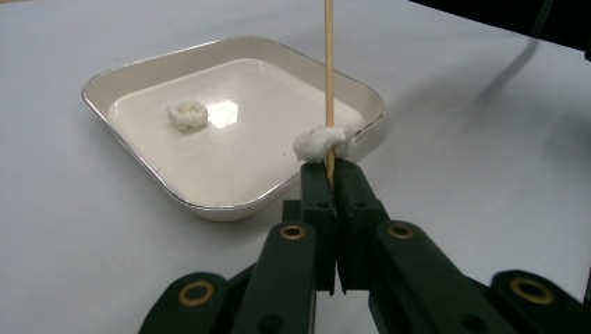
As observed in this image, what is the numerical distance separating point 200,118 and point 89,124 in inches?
2.72

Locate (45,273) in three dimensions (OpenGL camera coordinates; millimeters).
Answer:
(-97, -42, -117)

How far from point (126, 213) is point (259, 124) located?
0.305 feet

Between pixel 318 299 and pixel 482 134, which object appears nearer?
pixel 318 299

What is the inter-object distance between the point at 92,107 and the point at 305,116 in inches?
4.97

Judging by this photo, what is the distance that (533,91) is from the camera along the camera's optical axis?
10.80 inches

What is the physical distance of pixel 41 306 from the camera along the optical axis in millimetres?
108

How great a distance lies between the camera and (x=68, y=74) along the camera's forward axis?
22.2 cm

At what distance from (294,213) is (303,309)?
36 mm

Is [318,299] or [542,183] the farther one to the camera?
[542,183]

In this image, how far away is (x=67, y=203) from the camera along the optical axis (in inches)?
5.55

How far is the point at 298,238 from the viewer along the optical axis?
6.6 centimetres

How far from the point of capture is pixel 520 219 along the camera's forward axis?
0.159m

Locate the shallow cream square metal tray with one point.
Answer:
(140,163)

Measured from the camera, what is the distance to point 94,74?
22.6 centimetres

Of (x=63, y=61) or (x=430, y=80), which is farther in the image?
(x=430, y=80)

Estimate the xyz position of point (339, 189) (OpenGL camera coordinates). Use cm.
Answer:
(1.3, -0.7, -8.4)

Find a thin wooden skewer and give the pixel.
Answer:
(328,77)

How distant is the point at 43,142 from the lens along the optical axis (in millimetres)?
169
